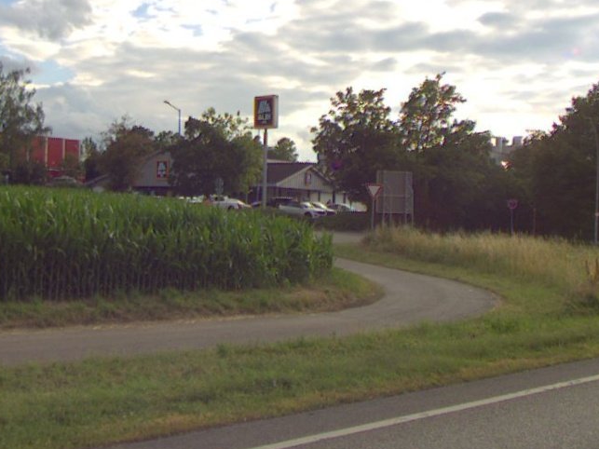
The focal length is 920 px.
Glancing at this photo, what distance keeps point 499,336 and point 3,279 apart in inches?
392

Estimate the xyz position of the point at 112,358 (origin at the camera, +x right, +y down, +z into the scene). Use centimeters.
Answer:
(-236, 162, 1144)

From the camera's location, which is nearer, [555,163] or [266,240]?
[266,240]

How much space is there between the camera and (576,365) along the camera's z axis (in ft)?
36.5

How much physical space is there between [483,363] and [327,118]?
217ft

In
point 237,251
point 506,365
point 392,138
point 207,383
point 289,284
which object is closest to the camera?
point 207,383

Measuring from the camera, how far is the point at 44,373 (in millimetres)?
10330

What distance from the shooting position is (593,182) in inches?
2628

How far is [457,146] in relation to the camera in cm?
7800

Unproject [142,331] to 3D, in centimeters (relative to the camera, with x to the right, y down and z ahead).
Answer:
(-262, 170, 1510)

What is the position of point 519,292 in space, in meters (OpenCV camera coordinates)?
(5.48, 1.68, 24.66)

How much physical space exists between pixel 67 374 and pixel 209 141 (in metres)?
59.8

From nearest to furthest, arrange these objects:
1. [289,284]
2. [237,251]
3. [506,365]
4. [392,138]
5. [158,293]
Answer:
[506,365], [158,293], [237,251], [289,284], [392,138]

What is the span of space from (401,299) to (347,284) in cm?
166

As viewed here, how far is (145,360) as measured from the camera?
11.4m

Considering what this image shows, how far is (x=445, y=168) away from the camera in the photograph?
77358mm

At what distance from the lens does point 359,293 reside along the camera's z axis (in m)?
24.0

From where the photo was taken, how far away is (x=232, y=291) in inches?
774

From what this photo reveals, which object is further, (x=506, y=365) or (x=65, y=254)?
(x=65, y=254)

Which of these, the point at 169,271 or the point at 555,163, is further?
the point at 555,163

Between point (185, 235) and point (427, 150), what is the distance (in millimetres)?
61105

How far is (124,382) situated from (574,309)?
45.0ft

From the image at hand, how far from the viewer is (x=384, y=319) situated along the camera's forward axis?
19.0m
